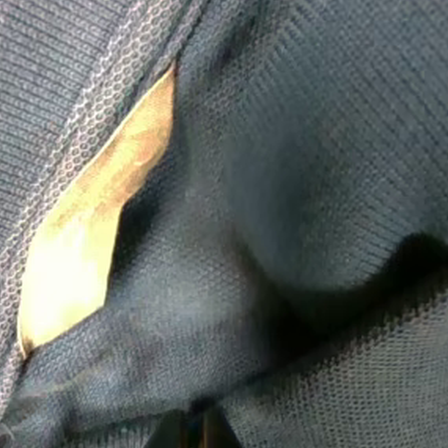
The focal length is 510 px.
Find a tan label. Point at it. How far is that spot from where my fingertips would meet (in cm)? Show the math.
Where the fingertips would meet: pixel (194, 434), depth ~ 9.5 cm
Tan label: pixel (69, 252), depth ~ 8.2 cm
Ahead = object depth - fingertip depth = 8.2 - 9.5 = -1.3 cm
Right of the fingertips ~ -2.0 cm
Down from the fingertips ~ -3.4 cm
Distance = sqrt(ahead**2 + right**2 + down**2) = sqrt((-1.3)**2 + (-2.0)**2 + (-3.4)**2) = 4.2 cm
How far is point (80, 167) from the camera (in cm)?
8.0
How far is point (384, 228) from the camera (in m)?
0.078
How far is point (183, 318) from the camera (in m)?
0.096
